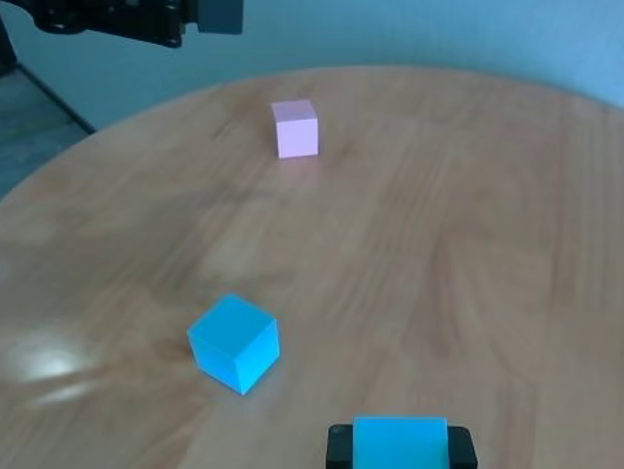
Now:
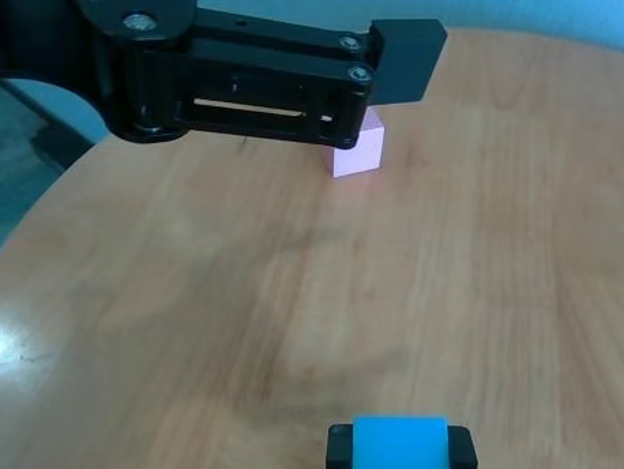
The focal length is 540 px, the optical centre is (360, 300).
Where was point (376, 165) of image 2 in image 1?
[315, 152]
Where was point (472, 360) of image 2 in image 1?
[346, 283]
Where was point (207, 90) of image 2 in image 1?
[90, 1]
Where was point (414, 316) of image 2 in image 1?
[310, 251]
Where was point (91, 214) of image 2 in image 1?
[90, 167]
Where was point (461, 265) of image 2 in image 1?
[361, 222]
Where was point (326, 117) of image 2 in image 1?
[159, 27]
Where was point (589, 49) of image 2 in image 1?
[529, 87]
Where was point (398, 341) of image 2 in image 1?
[291, 265]
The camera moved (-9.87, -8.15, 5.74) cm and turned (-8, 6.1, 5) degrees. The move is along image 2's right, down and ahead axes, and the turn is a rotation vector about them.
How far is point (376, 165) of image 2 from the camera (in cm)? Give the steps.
In image 1: (315, 152)
Lens distortion: small
Without the rotation = (315, 152) rotated by (8, -6.1, -5) degrees = (235, 71)
Parallax in x = 235 − 376 = -141 px
Pixels from centre = 235 − 360 = -125 px
Depth = (focal length × move right − pixels from centre × move ahead) ÷ parallax = (540 × (-9.87) − (-125) × 5.74) ÷ (-141) = (-5329.8 − (-717.5)) ÷ (-141) = -4612.3 ÷ (-141) = 32.7 cm
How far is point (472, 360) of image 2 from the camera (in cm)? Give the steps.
In image 1: (346, 283)
Lens distortion: small
Without the rotation = (346, 283) rotated by (8, -6.1, -5) degrees = (283, 210)
Parallax in x = 283 − 472 = -189 px
Pixels from centre = 283 − 360 = -77 px
Depth = (focal length × move right − pixels from centre × move ahead) ÷ parallax = (540 × (-9.87) − (-77) × 5.74) ÷ (-189) = (-5329.8 − (-441.98)) ÷ (-189) = -4887.82 ÷ (-189) = 25.9 cm
